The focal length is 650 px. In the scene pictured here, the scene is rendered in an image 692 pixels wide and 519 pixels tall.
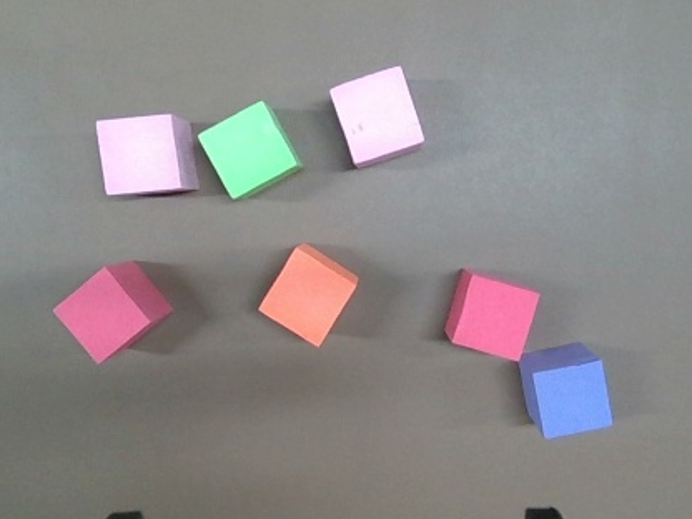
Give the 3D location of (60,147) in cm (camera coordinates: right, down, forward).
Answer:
(-25.7, -10.1, 59.7)

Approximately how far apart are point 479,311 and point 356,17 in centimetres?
27.7

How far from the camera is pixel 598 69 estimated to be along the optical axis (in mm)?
558

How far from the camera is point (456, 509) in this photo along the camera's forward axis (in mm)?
603

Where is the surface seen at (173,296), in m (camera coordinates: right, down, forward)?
(-0.158, 0.035, 0.603)

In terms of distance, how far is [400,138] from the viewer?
51.9 cm

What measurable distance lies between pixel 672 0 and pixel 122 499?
68.1 cm

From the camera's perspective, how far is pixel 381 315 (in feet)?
1.941

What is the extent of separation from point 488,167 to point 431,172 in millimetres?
51

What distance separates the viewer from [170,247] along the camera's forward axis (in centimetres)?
59.9

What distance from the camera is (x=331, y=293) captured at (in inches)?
20.89

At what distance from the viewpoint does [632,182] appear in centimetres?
56.4

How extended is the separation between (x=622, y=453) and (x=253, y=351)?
36.1 centimetres

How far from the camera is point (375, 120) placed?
519 millimetres

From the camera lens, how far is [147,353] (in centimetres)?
61.0

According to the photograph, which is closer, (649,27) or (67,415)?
(649,27)

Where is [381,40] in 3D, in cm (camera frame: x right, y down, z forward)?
(3.2, -19.1, 56.9)

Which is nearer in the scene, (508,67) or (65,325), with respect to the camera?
(508,67)

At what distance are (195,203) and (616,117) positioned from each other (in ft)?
1.260

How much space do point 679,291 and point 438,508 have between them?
30.3 cm

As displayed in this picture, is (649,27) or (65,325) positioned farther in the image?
(65,325)
